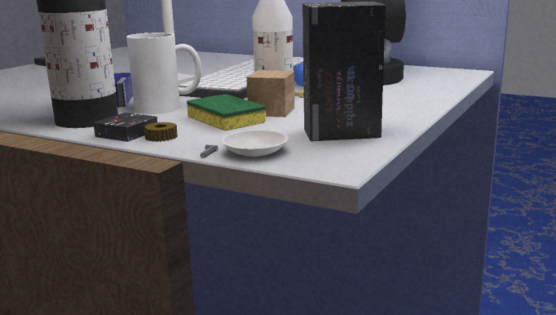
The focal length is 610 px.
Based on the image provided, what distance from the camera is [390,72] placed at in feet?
3.54

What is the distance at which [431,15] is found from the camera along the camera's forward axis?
1.25 meters

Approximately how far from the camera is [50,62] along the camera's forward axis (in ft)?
2.74

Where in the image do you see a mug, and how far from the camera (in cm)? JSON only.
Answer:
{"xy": [157, 72], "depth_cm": 90.6}

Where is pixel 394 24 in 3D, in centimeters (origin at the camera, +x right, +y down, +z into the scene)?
(20.5, -23.3, 106.6)

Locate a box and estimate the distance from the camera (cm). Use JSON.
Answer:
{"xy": [123, 126], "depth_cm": 78.1}

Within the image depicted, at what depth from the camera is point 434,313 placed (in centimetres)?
144.5

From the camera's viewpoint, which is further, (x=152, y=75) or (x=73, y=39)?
(x=152, y=75)

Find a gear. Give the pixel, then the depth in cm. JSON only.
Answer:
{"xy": [161, 131], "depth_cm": 78.0}

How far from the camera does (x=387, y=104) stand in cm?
94.5

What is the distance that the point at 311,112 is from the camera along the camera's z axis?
2.475 feet

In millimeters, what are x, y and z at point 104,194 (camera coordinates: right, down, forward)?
(-97, 21, 344)

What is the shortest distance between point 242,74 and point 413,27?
401 millimetres

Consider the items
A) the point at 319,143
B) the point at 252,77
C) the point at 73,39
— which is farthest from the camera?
the point at 252,77

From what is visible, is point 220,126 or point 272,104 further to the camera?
point 272,104

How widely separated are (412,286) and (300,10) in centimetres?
70.1

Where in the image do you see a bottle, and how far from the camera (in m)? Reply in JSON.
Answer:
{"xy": [272, 29], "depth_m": 0.925}

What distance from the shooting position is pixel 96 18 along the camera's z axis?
83.0 centimetres

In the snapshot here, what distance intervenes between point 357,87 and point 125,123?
300 millimetres

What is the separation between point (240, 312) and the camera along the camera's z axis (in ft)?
5.76

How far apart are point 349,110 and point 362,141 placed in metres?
0.04
